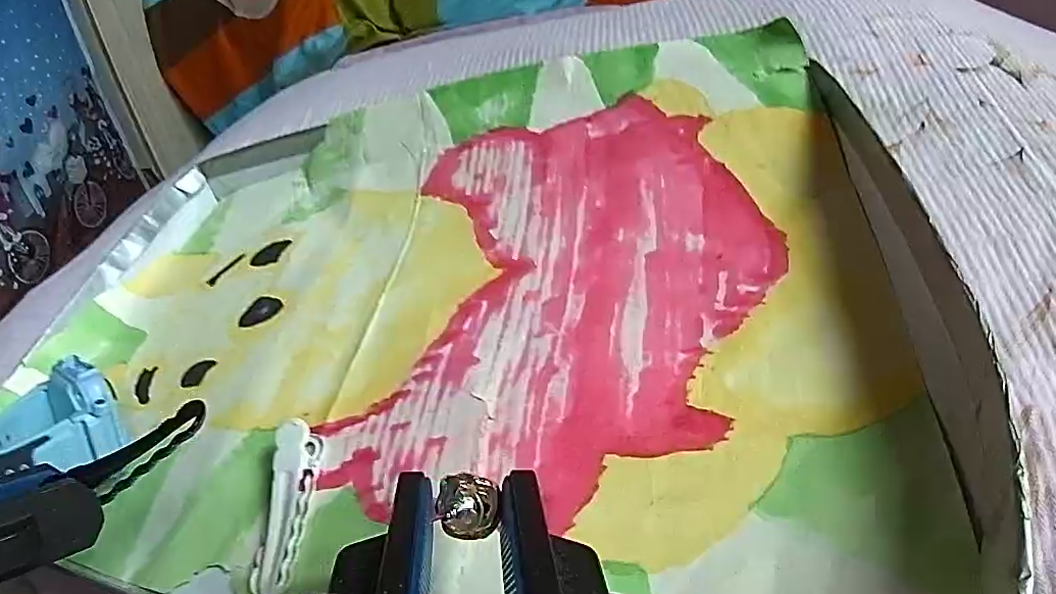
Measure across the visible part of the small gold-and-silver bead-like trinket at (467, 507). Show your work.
Actual size ≈ 1.3 cm
Opposite edges: (467, 473), (467, 540)
Size in pixels = 540 - 473 = 67 px
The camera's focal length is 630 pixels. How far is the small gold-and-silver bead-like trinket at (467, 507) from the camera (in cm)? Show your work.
Distance from the camera = focal length * actual size / size in pixels = 630 * 1.3 / 67 = 12.2 cm
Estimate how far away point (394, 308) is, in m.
0.236
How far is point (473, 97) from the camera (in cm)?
28.4
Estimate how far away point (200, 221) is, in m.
0.350
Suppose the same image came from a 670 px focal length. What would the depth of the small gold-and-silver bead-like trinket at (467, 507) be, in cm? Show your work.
Distance from the camera = focal length * actual size / size in pixels = 670 * 1.3 / 67 = 13.0 cm
